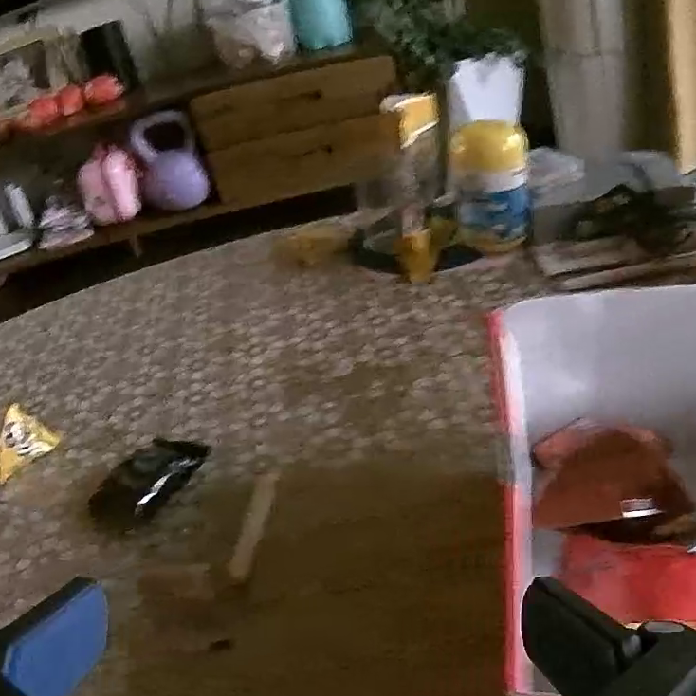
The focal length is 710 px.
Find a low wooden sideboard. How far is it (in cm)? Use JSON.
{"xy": [295, 127], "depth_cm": 161.4}
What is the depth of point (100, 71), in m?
1.735
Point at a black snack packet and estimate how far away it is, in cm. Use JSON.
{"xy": [148, 483], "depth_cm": 41.7}
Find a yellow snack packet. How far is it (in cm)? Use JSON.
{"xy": [25, 440], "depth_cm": 49.7}
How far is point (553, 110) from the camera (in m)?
1.690
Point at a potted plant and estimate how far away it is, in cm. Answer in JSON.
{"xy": [475, 61], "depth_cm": 150.0}
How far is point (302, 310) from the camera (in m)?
0.588
